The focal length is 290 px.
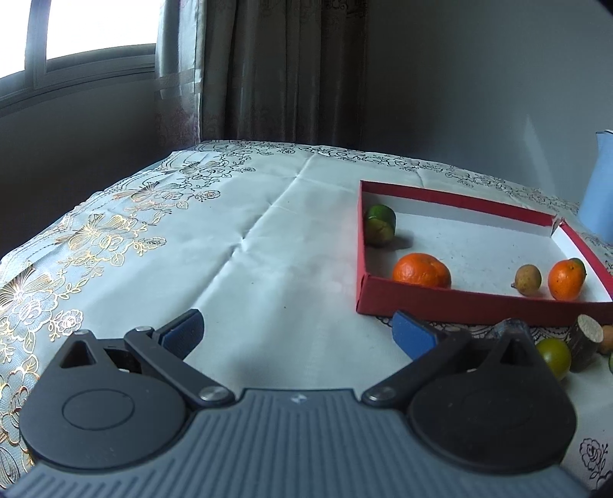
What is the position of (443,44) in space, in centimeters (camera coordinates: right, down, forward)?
(59.4, -81.7, 85.2)

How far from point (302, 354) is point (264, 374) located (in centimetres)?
2.7

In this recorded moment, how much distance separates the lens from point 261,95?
0.742m

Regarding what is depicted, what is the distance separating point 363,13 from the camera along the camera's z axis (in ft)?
3.178

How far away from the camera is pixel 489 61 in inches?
29.93

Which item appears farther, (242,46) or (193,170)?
(242,46)

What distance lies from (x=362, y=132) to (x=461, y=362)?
4.379 ft

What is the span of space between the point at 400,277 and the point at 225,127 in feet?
2.229

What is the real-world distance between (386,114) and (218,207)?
1.097m

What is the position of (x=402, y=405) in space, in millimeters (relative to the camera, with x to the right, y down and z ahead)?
(24, 38, 55)

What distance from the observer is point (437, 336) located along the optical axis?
95 mm

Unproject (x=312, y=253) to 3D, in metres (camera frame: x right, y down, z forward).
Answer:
(0.012, 0.009, 0.254)

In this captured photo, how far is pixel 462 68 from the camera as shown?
0.850 meters

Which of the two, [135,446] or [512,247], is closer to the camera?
[135,446]

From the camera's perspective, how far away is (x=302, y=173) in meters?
0.440

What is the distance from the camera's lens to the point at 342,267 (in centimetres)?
23.8

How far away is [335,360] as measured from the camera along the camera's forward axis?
15.9 cm

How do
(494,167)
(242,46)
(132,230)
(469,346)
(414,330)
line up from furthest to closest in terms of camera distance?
(494,167) > (242,46) > (132,230) > (414,330) > (469,346)

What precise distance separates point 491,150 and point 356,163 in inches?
31.98

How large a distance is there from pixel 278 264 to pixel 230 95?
2.019 feet

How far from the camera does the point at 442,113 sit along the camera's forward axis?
0.988m

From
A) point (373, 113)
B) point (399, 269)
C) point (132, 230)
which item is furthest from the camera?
point (373, 113)

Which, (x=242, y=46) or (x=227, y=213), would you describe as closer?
(x=227, y=213)
